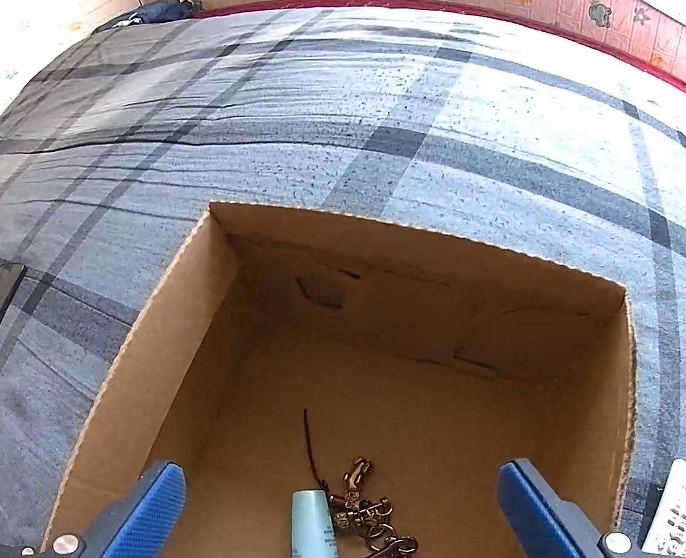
**Question:** Report the point-to-point distance between pixel (636,521) and the open cardboard box at pixel (153,344). No need to be exact. Say it as you would aloud.
**Answer:** Thirty-one centimetres

**Question:** Is pixel (196,255) farther from the camera than pixel (113,349)?
**Answer:** No

**Question:** How far from the camera would you say the open cardboard box at pixel (153,344) is? No need to be exact. Say it as you would aloud.
**Answer:** Sixteen centimetres

**Question:** Which is the closer of the two, pixel (496,221) or pixel (636,521)?
**Answer:** Pixel (636,521)

